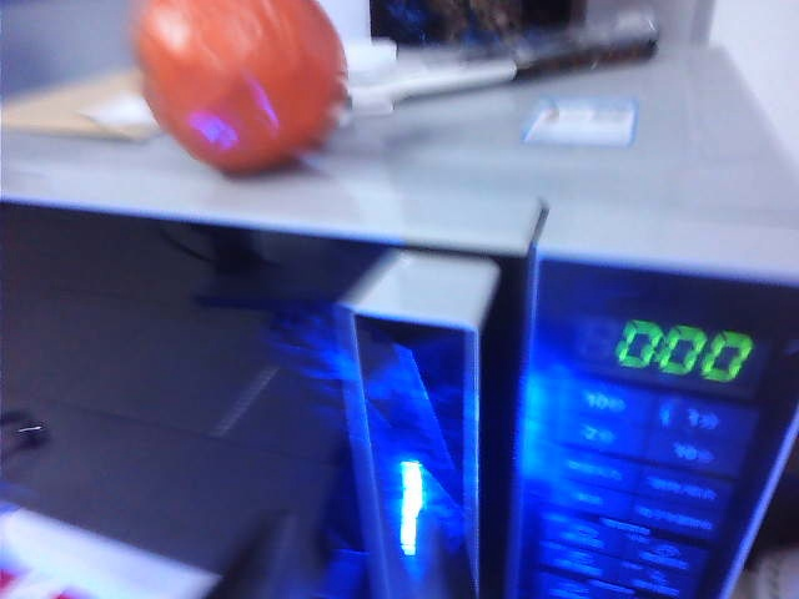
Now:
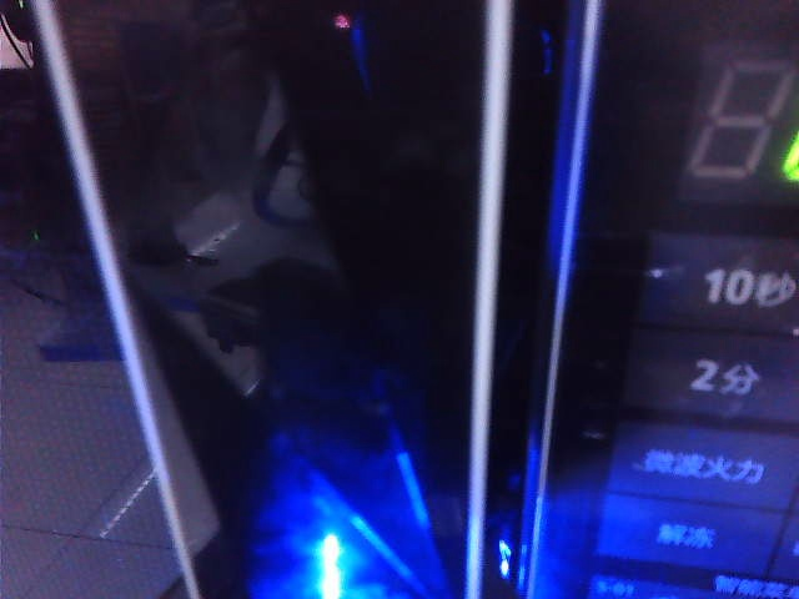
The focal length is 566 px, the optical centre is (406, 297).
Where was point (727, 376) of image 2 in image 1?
[600, 434]
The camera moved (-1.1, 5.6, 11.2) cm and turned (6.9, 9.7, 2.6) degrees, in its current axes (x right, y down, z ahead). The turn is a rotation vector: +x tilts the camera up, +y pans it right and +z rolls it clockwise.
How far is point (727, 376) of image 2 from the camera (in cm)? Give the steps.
In image 1: (600, 434)
Lens distortion: small
Corrected for the turn = (600, 434) rotated by (-6.9, -9.7, -2.6) degrees = (510, 494)
Parallax in x = 510 - 727 = -217 px
Pixels from centre = 510 - 406 = 104 px
Depth = (focal length × move right - pixels from centre × move ahead) / parallax = (566 × (-1.1) - 104 × 11.2) / (-217) = (-622.6 - 1164.8) / (-217) = -1787.4 / (-217) = 8.2 cm
